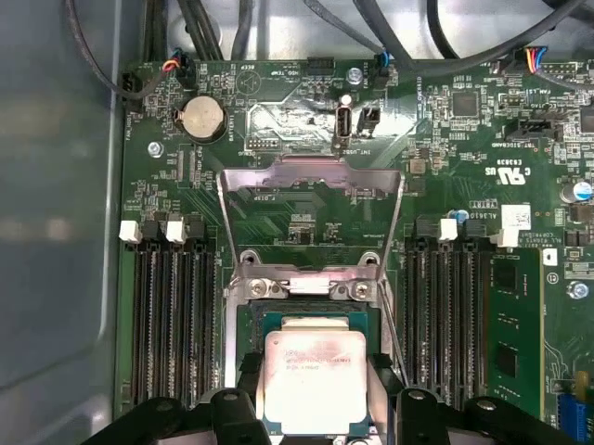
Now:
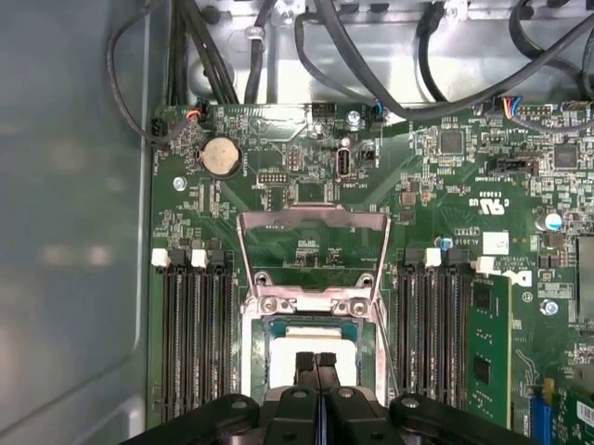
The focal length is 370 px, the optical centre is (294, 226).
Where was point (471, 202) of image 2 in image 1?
[488, 171]
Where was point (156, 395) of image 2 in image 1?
[124, 395]
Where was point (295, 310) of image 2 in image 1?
[288, 293]
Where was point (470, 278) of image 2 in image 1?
[489, 255]
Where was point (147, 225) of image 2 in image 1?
[116, 197]
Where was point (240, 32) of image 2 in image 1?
out of view
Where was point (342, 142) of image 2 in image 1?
[343, 100]
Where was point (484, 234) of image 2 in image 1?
[503, 206]
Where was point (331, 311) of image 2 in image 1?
[330, 294]
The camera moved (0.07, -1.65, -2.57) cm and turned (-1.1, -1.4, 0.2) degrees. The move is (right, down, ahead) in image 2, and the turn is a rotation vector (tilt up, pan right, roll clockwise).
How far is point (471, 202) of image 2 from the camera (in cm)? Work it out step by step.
In image 1: (488, 171)
Lens distortion: small
Corrected for the turn = (488, 171) rotated by (1.1, 1.4, -0.2) degrees = (500, 162)
Disparity in y = 162 - 202 = -40 px
Pixels from centre = 162 - 226 = -64 px
Depth = (focal length × move down - pixels from centre × move ahead) / disparity = (370 × (-1.65) - (-64) × (-2.57)) / (-40) = (-610.5 - 164.48) / (-40) = -774.98 / (-40) = 19.4 cm
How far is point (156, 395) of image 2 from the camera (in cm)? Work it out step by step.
In image 1: (124, 395)
Lens distortion: small
Corrected for the turn = (124, 395) rotated by (1.1, 1.4, -0.2) degrees = (137, 385)
Disparity in x = 137 - 156 = -19 px
Pixels from centre = 137 - 294 = -157 px
Depth = (focal length × move right - pixels from centre × move ahead) / disparity = (370 × 0.07 - (-157) × (-2.57)) / (-19) = (25.9 - 403.49) / (-19) = -377.59 / (-19) = 19.9 cm
